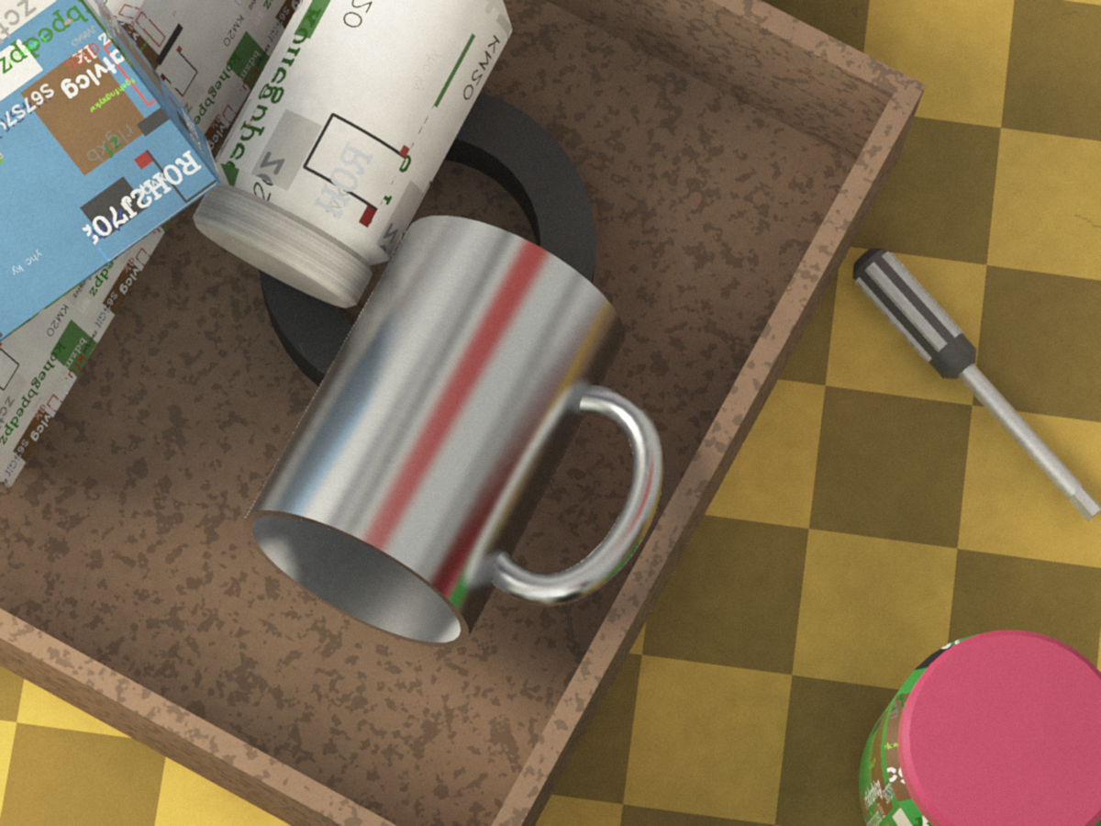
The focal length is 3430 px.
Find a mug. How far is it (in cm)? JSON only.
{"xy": [452, 438], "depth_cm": 103.8}
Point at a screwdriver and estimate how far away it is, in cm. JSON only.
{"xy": [956, 360], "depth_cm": 114.9}
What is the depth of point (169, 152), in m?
1.029
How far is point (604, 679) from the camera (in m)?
1.074
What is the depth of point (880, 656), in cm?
113.8
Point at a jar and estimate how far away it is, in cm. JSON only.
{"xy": [348, 136], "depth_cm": 108.0}
